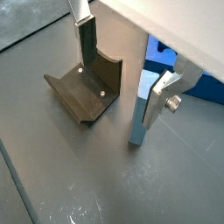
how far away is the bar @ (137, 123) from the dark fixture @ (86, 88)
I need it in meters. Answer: 0.143 meters
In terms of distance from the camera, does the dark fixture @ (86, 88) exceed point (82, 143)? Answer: Yes
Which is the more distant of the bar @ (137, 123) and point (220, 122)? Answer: Point (220, 122)
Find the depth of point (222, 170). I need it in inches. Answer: 9.2 inches
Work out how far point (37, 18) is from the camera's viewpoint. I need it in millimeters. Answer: 400 millimeters
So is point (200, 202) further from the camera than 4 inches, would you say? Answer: Yes
